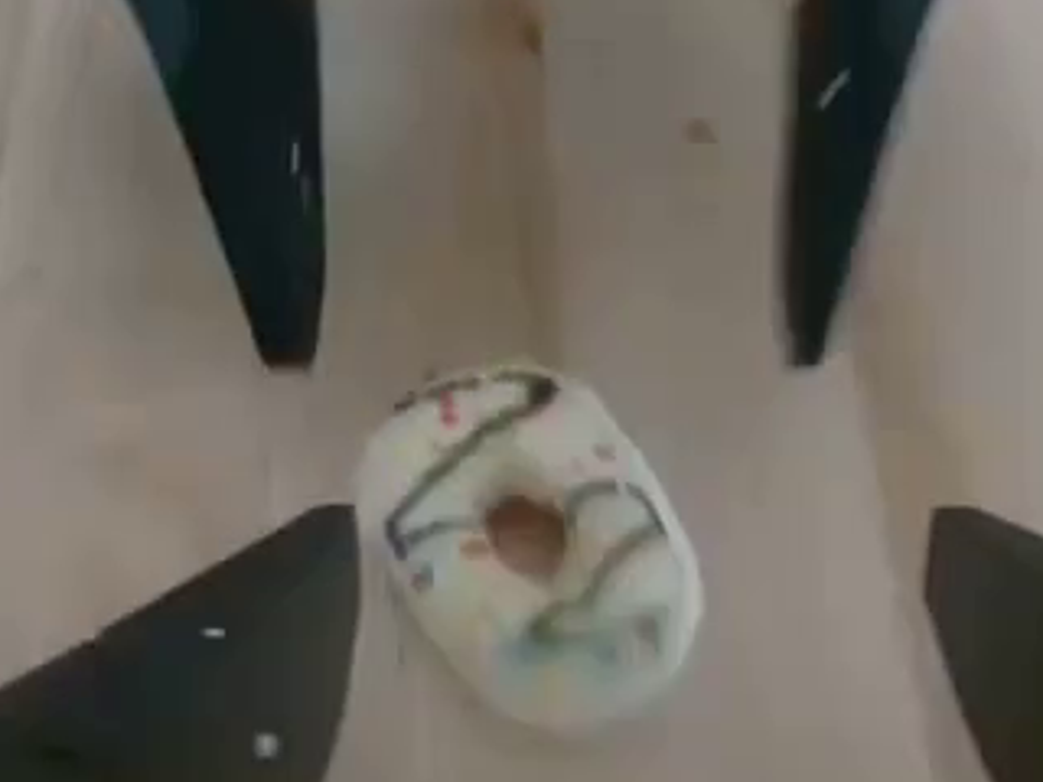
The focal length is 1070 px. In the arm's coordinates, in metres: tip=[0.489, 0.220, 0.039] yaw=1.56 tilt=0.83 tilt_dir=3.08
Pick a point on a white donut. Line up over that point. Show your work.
White donut: pixel (568, 640)
Going straight down, the gripper lands at: (628, 628)
Error right in the picture ≈ -0.007 m
Error up in the picture ≈ -0.002 m
Picture right, in the arm's axes = (cos(yaw), sin(yaw)) = (cos(1.56), sin(1.56)) = (0.011, 1.000)
Picture up, in the arm's axes = (-sin(yaw), cos(yaw)) = (-1.000, 0.011)
Move = error right × picture right + error up × picture up = -0.007 × (0.011, 1.000) + (-0.002) × (-1.000, 0.011) = (0.002, -0.007) m
New position = tip + move = (0.489, 0.220) + (0.002, -0.007) = (0.491, 0.213) m
Distance to move = √(0.002² + (-0.007)²) = 0.007 m
Lined up before the move (within 0.02 m)? 0.007 < 0.02, so yes
